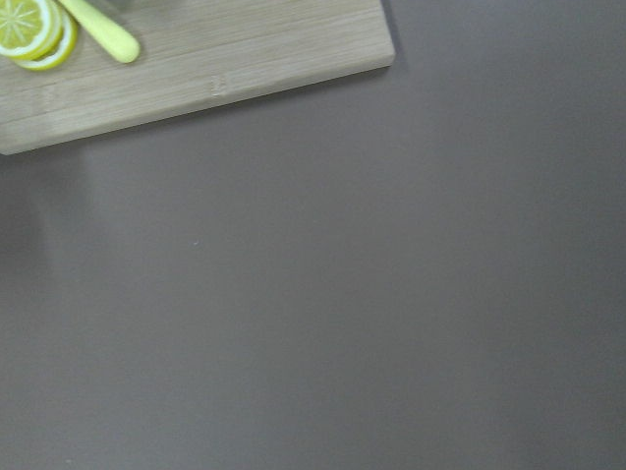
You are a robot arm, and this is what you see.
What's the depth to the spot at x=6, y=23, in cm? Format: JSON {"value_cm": 34.5}
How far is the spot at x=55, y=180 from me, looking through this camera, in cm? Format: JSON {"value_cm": 37.2}
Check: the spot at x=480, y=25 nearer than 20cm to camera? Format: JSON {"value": false}
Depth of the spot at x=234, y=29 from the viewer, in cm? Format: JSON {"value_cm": 36.5}
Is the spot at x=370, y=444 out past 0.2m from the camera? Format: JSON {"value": true}
